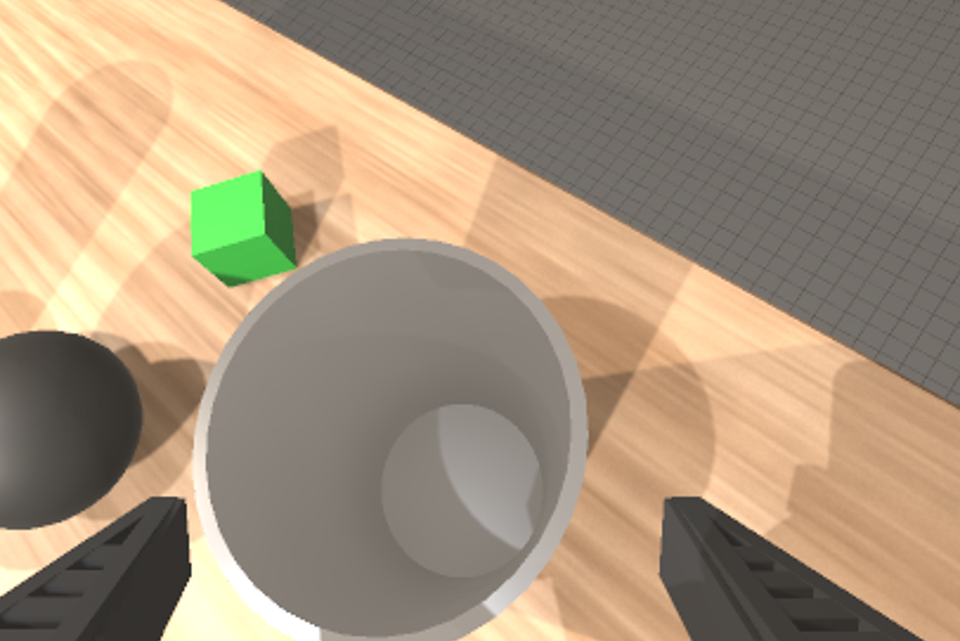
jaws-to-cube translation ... 6.5 centimeters left, then 1.6 centimeters up, then 15.1 centimeters forward.
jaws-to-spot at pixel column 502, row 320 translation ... 1.8 centimeters right, then 1.2 centimeters up, then 6.2 centimeters forward.
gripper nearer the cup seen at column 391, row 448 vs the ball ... The cup.
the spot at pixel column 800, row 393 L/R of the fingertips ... Right.
